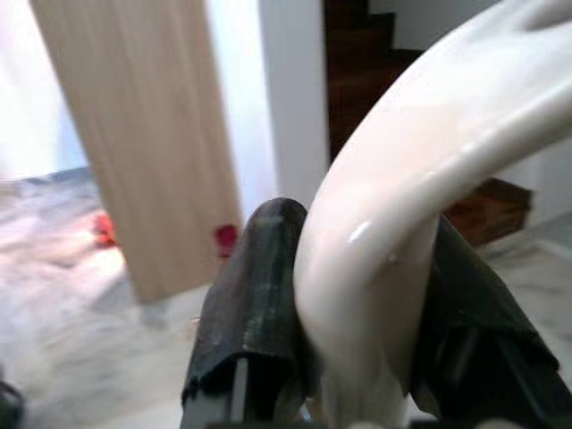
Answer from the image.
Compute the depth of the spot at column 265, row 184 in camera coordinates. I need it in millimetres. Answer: 971 millimetres
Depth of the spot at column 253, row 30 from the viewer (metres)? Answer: 0.809 metres
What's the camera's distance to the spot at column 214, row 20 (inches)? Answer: 39.0 inches
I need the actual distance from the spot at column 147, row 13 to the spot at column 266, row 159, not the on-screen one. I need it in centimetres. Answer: 53.9 centimetres
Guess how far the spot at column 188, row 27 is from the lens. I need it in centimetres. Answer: 105.0 centimetres
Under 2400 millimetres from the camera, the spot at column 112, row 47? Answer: Yes
